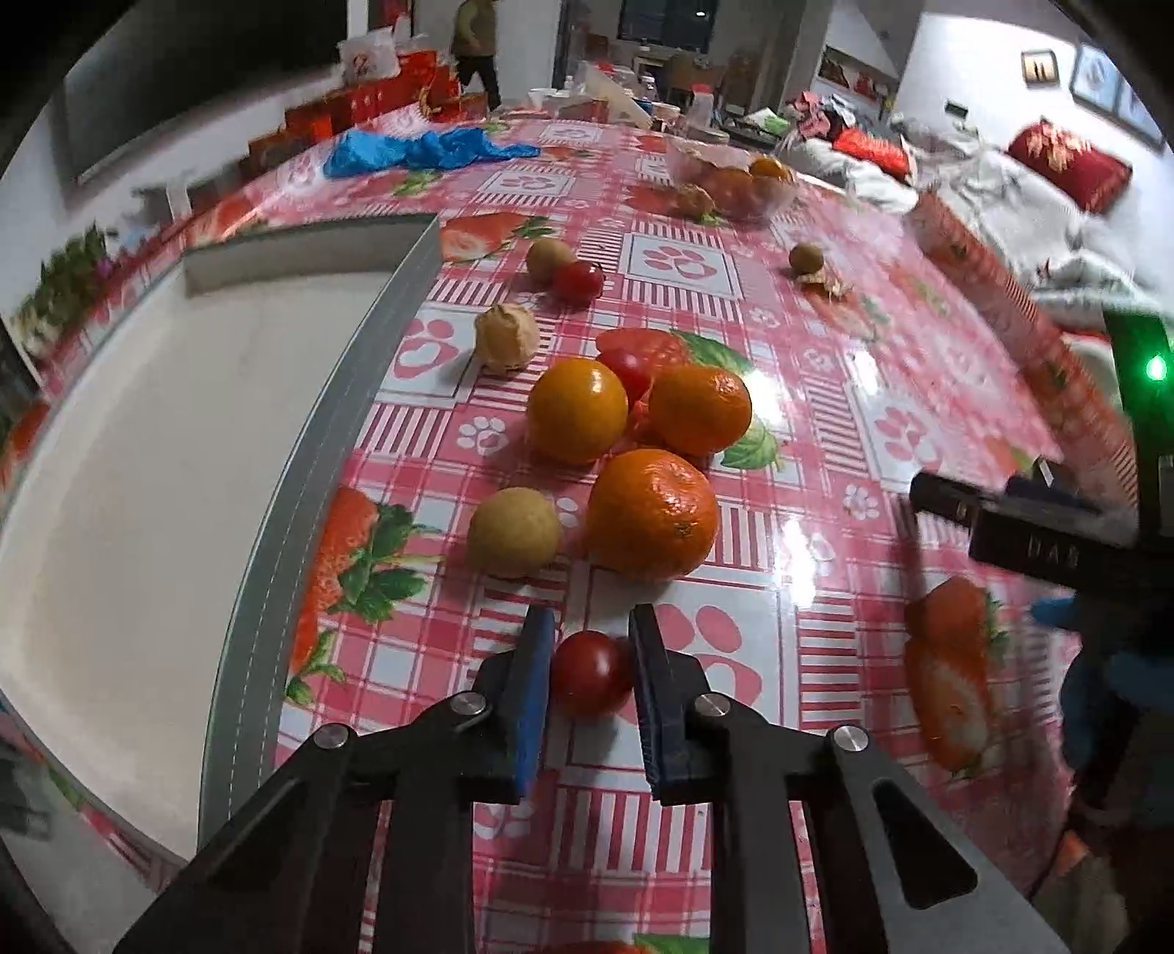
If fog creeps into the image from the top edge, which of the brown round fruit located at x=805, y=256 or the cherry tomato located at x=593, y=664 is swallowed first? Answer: the brown round fruit
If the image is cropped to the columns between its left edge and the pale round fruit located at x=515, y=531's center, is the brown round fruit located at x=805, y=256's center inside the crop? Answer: no
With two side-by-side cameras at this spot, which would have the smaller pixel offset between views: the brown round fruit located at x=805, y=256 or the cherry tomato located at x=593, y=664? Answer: the brown round fruit
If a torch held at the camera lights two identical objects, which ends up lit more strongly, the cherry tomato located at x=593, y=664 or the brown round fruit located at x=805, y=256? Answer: the cherry tomato
